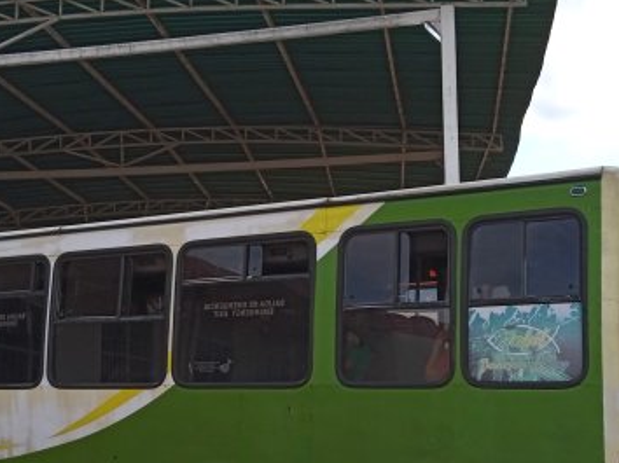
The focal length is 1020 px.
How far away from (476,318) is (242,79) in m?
10.0

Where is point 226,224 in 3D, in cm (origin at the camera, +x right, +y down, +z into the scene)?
(-59, -5, 726)

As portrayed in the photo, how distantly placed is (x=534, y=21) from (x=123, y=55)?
209 inches

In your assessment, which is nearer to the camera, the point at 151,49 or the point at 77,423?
the point at 77,423

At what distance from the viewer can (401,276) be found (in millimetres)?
6575

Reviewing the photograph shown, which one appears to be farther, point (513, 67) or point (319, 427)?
point (513, 67)

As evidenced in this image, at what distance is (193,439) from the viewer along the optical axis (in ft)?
23.1

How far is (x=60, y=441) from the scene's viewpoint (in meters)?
7.59

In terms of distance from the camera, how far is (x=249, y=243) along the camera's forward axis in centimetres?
717

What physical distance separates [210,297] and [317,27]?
6.49 meters

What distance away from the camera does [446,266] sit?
21.0 ft

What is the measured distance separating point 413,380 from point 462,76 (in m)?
9.72

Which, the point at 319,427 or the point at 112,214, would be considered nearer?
the point at 319,427

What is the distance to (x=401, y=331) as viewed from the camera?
649cm

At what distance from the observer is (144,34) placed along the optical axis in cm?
1405

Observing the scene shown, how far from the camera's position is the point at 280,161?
19.3 metres

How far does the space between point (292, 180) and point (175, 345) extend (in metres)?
14.3

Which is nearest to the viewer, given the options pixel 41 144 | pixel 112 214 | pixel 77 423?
pixel 77 423

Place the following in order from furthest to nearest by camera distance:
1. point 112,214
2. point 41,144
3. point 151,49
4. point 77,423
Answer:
point 112,214 > point 41,144 > point 151,49 > point 77,423

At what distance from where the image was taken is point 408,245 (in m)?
6.60

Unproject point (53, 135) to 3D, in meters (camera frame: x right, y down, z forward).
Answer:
(-4.66, -1.75, 18.39)

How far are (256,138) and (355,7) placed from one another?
5.80m

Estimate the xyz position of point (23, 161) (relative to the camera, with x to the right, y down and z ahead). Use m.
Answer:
(-5.57, -1.37, 19.64)
